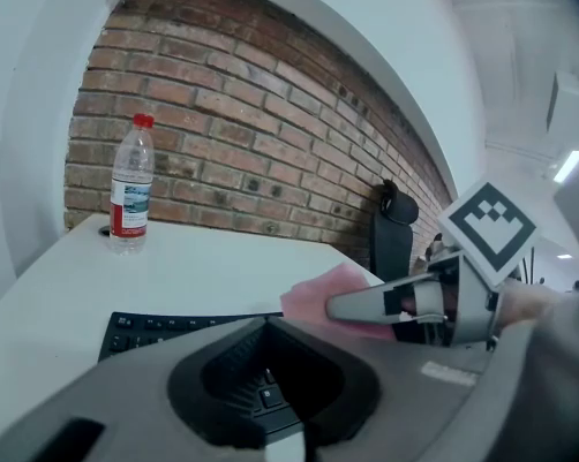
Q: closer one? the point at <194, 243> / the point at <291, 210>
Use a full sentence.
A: Comparing the point at <194, 243> with the point at <291, 210>, the nearer to the camera is the point at <194, 243>.
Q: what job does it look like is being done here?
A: it looks like a pink cloth is being used to wipe the keyboard or the desk.
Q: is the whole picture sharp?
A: no, the gripper parts up close are blurry while the wall farther back is clearer.
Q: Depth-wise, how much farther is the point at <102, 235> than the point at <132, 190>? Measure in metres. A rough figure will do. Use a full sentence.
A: The depth gap between the point at <132, 190> and the farther point at <102, 235> is 0.03 metres.
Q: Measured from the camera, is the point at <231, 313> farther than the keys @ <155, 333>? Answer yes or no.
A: yes
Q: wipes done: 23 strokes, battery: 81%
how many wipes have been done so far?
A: 23 strokes
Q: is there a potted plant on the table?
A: no, there's no potted plant on the table.
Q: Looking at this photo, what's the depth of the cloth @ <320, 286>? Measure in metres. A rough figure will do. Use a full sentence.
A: The z-distance from the camera to the cloth @ <320, 286> is 0.19 metres.
